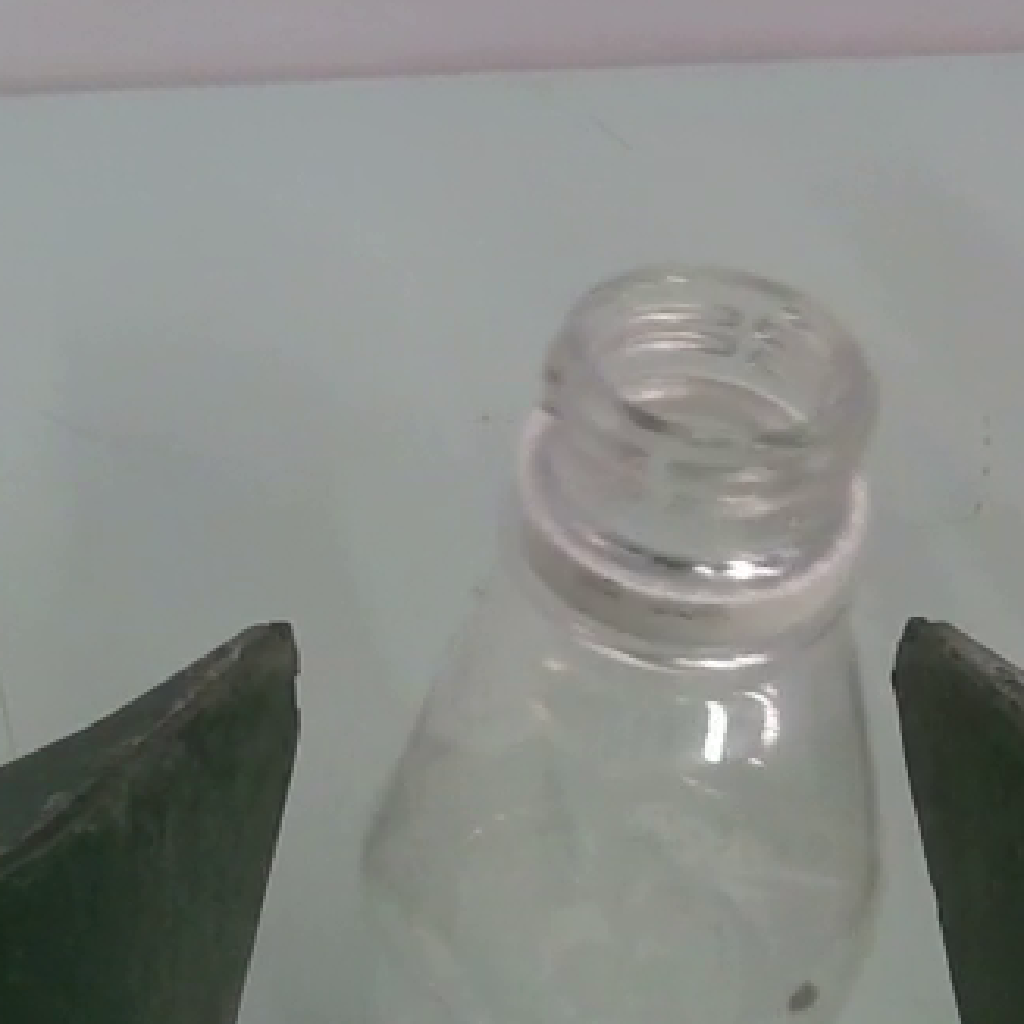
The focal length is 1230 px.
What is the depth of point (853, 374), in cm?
43.5
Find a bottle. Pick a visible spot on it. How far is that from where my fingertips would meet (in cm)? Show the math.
Where the fingertips would meet: at (599, 662), depth: about 14.9 cm
Bottle: at (621, 853), depth: about 29.4 cm
Forward = object depth - fingertip depth = 29.4 - 14.9 = 14.5 cm
Right of the fingertips: about 0.3 cm
Down from the fingertips: about 6.3 cm
Total distance = sqrt(forward^2 + right^2 + down^2) = sqrt(14.5^2 + 0.3^2 + 6.3^2) = 15.8 cm
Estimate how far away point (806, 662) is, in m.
0.342
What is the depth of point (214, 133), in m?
0.499
